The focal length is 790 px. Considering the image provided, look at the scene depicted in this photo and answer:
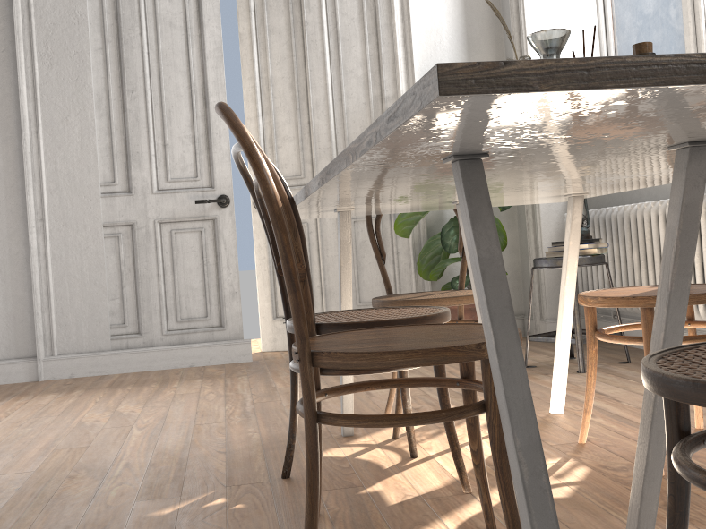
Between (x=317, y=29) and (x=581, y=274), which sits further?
(x=317, y=29)

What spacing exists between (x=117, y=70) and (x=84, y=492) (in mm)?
3174

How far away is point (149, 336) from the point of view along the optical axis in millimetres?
4764

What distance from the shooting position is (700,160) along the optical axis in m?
1.25

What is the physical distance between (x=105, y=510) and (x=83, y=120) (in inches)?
125

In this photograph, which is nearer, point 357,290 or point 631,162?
point 631,162

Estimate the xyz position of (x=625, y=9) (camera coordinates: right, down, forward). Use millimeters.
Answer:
(1571, -1472, 4574)

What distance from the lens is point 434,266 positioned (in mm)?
4870

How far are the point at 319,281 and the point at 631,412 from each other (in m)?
2.72

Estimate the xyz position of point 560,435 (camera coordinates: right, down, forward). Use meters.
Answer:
(0.65, 0.53, 2.51)

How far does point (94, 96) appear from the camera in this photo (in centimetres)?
473

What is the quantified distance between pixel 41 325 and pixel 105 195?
0.85 m

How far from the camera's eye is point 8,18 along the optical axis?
460 cm

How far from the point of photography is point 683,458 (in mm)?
975

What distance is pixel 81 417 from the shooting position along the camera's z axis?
11.1 ft

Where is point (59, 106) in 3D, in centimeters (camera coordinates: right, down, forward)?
(-174, -94, 466)

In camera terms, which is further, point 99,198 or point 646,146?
point 99,198

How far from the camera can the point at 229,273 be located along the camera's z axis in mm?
4839

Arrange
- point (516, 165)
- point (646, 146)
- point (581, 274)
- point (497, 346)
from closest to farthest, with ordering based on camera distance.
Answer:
point (497, 346) < point (646, 146) < point (516, 165) < point (581, 274)

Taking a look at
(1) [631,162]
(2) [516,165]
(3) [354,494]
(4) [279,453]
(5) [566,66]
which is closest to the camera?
(5) [566,66]

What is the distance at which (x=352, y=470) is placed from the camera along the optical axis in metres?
2.27

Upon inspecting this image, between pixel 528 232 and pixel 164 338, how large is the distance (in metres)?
2.30

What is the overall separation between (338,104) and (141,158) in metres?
1.30
